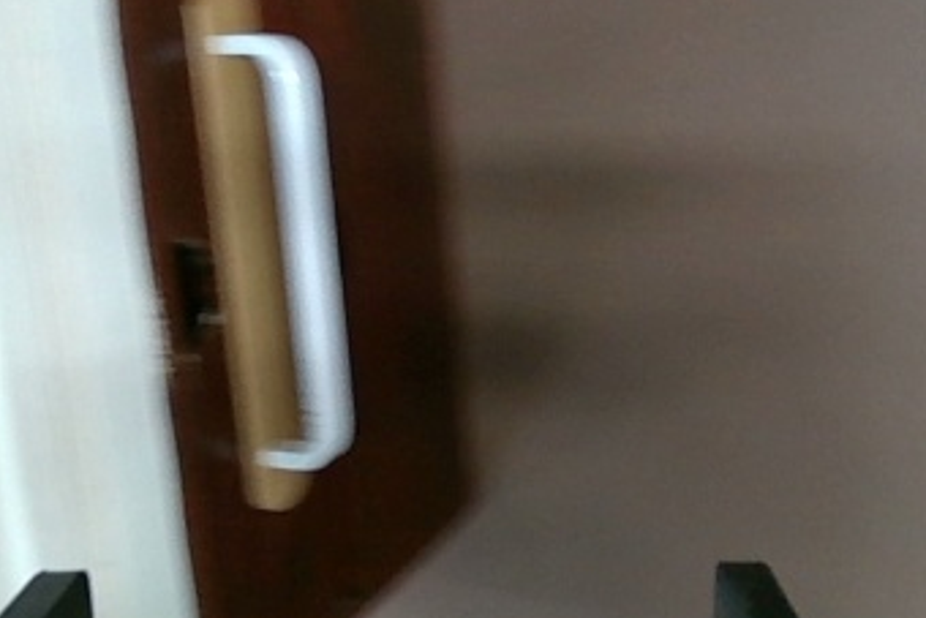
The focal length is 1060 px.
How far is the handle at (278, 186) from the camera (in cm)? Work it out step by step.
Physical span ≈ 16.5 cm
Edge pixels: (260, 33), (312, 468)
Apparent span = √((312 − 260)² + (468 − 33)²) = 438 px
Depth = focal length × physical span / apparent span = 1060 × 16.5 / 438 = 39.9 cm
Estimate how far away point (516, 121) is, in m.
0.510
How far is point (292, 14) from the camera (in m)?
0.422
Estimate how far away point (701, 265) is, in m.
0.480
